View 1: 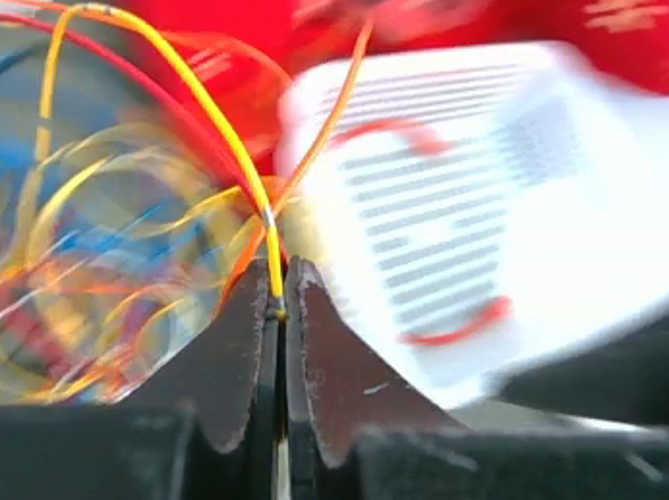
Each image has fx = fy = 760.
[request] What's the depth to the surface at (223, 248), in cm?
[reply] 58.6
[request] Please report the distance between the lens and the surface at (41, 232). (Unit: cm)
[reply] 51.0
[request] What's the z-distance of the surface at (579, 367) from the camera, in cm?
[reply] 32.4
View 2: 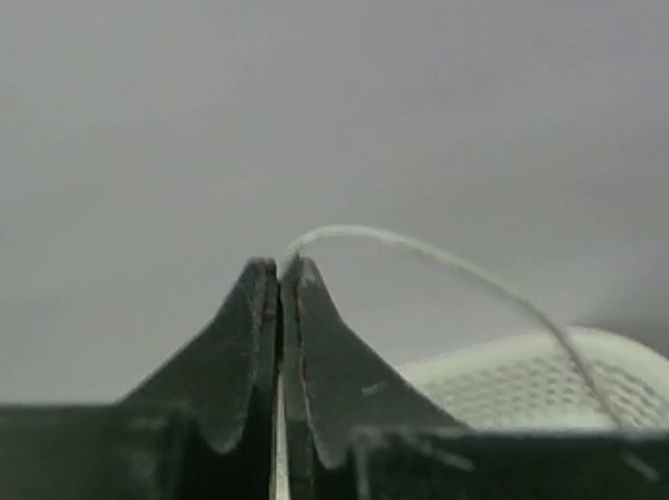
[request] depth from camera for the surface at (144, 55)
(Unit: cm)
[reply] 27.5
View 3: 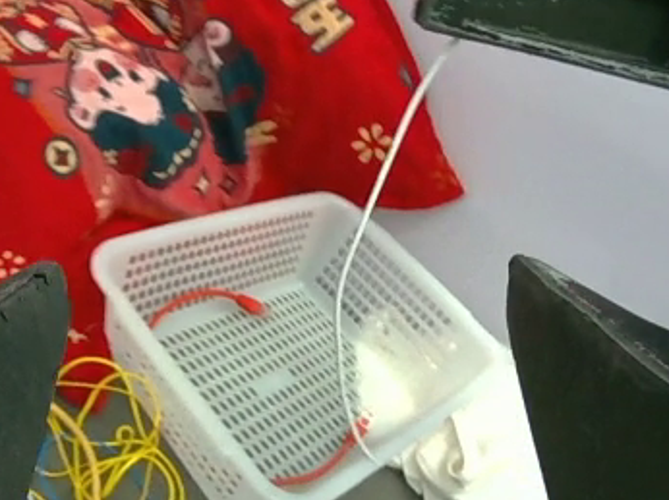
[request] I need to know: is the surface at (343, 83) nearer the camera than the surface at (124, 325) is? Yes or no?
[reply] no
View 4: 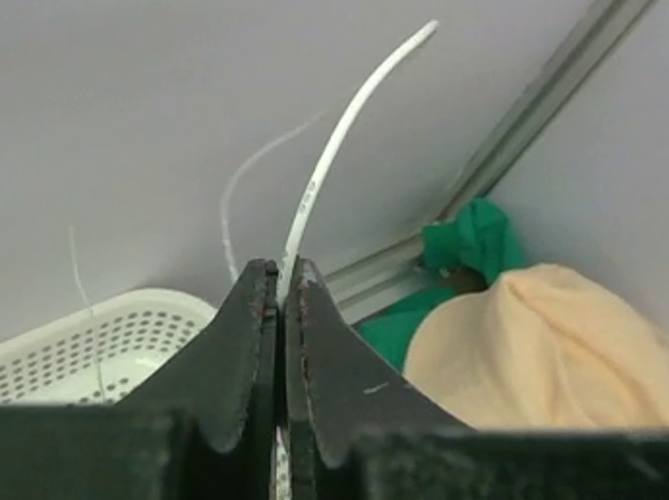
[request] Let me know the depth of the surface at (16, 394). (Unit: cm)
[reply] 58.0
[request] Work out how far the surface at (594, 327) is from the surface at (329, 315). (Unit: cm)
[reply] 53.3
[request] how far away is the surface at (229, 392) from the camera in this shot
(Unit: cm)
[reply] 8.4
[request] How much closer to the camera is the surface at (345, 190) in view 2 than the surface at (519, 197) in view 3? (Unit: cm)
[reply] 46.9
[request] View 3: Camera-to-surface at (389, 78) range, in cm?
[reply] 79.2
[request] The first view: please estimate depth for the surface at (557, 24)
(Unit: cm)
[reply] 72.4
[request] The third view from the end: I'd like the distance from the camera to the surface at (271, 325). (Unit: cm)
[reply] 10.8
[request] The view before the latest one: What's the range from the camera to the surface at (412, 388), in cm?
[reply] 79.6
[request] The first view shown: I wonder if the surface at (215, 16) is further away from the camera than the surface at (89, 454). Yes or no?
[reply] yes
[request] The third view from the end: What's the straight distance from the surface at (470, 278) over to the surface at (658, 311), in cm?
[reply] 14.9
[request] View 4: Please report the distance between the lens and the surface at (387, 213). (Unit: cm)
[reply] 77.7
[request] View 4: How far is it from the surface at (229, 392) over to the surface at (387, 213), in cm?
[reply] 69.9
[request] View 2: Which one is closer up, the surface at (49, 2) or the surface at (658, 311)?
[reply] surface at (49, 2)
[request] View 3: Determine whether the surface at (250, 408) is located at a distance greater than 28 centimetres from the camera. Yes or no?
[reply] yes
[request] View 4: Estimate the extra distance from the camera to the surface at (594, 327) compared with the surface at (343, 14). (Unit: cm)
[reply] 18.1
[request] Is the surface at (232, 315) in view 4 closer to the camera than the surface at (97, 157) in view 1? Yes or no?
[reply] yes
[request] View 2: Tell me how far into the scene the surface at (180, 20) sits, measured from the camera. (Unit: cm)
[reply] 26.6
